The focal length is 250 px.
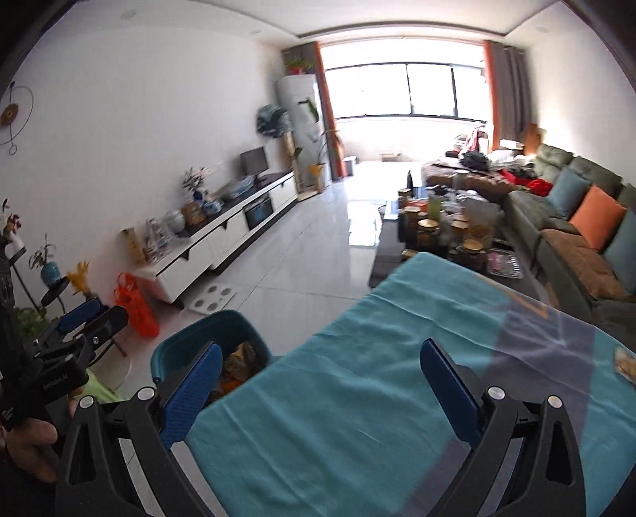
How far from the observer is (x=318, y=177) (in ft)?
10.279

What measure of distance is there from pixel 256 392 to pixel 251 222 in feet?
6.889

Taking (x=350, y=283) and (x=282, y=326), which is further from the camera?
(x=350, y=283)

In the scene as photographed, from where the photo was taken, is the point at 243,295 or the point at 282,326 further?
the point at 243,295

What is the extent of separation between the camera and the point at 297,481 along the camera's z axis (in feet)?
0.496

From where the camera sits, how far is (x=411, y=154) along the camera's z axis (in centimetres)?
408.5

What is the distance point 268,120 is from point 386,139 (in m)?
2.588

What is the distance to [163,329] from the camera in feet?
4.444

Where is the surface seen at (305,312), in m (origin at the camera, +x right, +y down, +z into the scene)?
(-0.084, 0.211, 1.378)

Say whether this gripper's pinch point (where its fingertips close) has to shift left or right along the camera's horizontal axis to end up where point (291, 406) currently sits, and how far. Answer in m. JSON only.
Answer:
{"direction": "left", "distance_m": 0.030}

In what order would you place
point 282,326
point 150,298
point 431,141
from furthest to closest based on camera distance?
point 431,141
point 150,298
point 282,326

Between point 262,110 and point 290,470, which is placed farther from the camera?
point 262,110

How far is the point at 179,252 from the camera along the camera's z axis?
1473mm

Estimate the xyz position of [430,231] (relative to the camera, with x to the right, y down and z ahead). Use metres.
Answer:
(0.465, -0.184, 0.942)

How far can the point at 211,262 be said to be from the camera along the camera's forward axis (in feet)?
5.753

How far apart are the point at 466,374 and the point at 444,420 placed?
0.512 feet

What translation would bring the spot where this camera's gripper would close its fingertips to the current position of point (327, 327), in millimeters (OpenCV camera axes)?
(8, 28, 168)

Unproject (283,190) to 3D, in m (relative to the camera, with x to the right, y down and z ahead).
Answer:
(-0.419, -0.959, 2.632)

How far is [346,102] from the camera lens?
3.871 m

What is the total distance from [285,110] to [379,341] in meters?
3.246

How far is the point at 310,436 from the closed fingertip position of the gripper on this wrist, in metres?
0.126

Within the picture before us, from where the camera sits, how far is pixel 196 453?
17.0cm

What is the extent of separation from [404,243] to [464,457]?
1.024 m

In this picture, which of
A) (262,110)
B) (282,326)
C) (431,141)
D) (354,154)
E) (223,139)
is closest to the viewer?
(282,326)

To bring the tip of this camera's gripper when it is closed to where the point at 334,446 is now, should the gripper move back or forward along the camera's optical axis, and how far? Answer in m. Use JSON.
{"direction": "forward", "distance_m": 0.048}

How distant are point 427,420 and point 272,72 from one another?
12.791 feet

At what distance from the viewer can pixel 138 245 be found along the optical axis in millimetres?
1303
